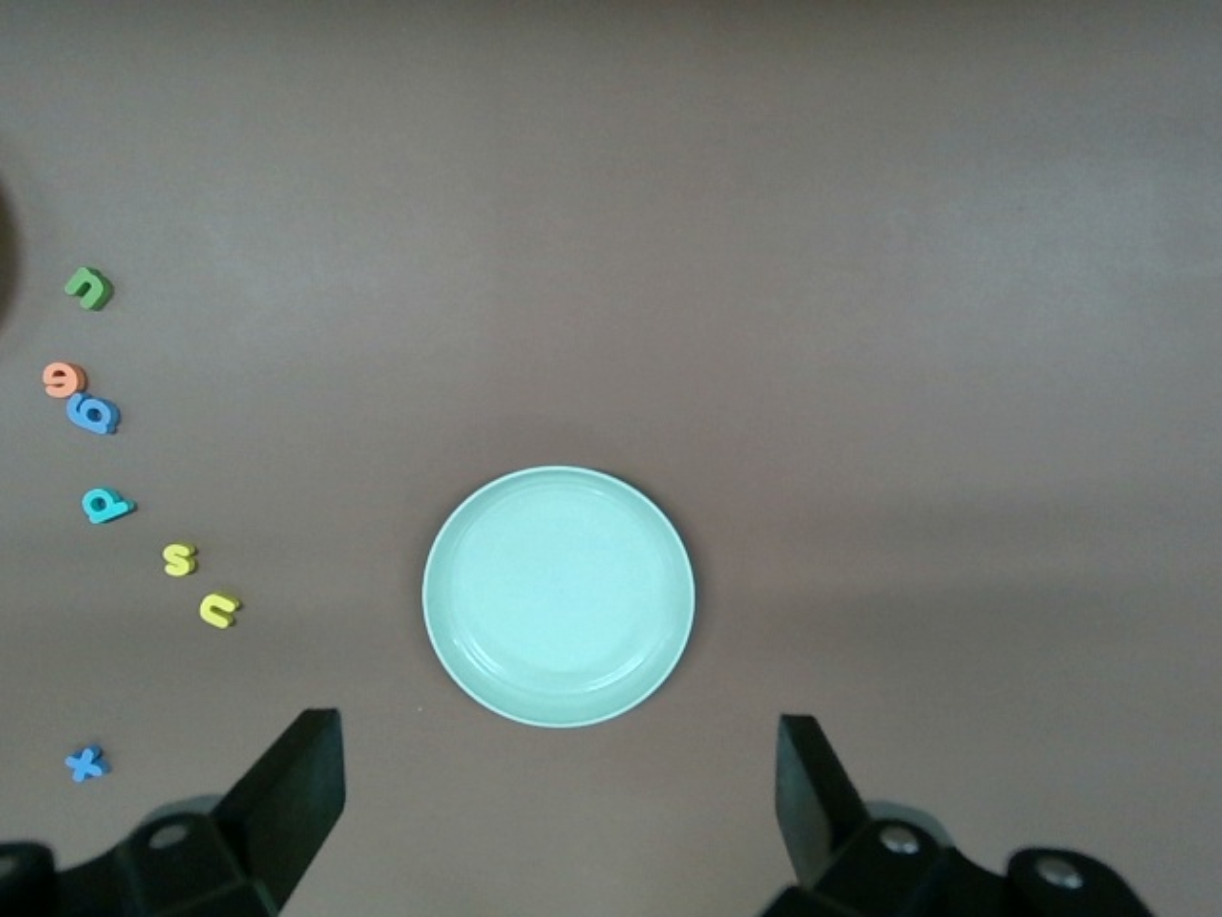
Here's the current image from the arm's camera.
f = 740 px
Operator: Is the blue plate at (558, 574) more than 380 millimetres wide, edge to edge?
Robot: No
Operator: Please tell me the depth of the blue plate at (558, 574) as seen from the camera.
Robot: The depth of the blue plate at (558, 574) is 557 millimetres.
